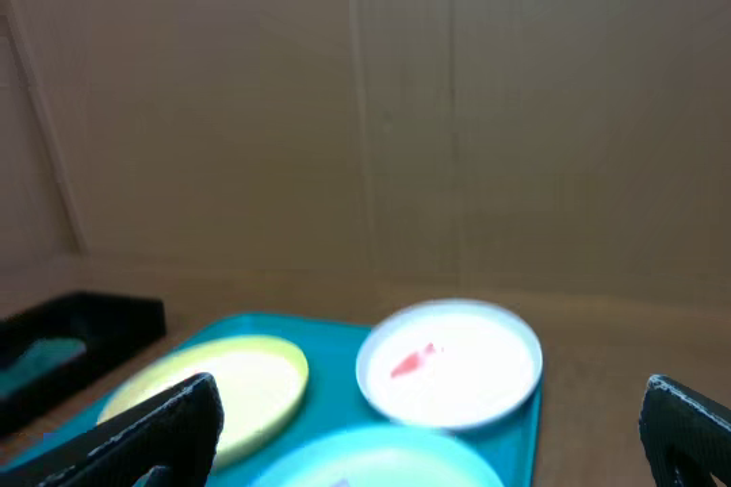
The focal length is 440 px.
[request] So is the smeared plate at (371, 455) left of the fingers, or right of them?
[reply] left
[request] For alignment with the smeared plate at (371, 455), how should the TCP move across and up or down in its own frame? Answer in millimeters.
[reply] left 47, down 227
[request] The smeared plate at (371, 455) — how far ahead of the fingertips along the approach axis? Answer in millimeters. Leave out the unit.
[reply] 173
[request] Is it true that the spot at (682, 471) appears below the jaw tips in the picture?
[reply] yes
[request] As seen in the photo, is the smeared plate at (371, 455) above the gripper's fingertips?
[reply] no
